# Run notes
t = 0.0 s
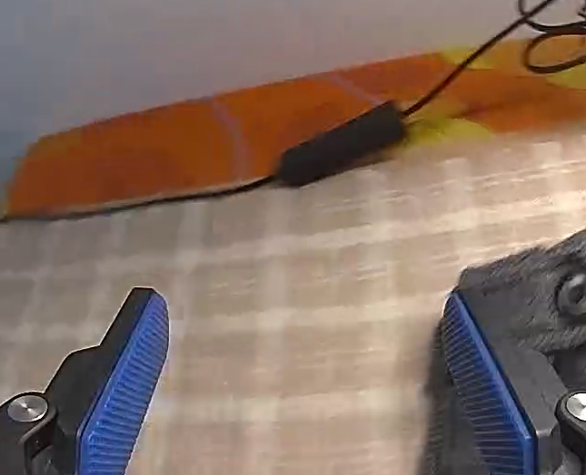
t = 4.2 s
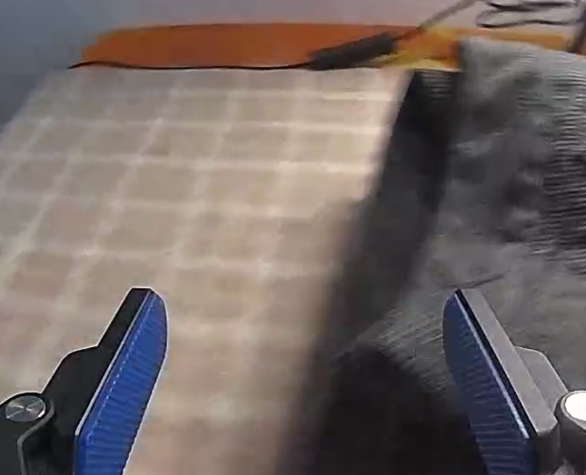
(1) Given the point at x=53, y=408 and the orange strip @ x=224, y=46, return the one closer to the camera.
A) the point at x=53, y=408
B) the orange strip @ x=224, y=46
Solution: A
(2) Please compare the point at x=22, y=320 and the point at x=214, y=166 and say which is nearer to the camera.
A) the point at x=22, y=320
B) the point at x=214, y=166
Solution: A
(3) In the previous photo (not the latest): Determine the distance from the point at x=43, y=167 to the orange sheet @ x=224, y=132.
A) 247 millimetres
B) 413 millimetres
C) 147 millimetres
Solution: C
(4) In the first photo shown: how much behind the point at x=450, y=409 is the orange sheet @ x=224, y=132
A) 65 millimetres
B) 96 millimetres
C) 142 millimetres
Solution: C
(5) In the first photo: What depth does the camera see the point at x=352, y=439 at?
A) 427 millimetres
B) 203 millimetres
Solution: B
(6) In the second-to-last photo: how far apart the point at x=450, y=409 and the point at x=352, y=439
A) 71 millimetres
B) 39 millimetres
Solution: B
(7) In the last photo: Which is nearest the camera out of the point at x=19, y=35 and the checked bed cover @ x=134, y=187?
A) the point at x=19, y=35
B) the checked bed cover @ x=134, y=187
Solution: B
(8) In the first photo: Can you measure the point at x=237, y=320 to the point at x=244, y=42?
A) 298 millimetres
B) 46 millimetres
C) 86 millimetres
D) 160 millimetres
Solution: D
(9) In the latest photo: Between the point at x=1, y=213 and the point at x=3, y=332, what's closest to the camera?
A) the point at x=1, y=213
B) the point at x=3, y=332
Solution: B
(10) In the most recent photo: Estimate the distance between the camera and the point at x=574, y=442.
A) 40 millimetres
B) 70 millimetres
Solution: B
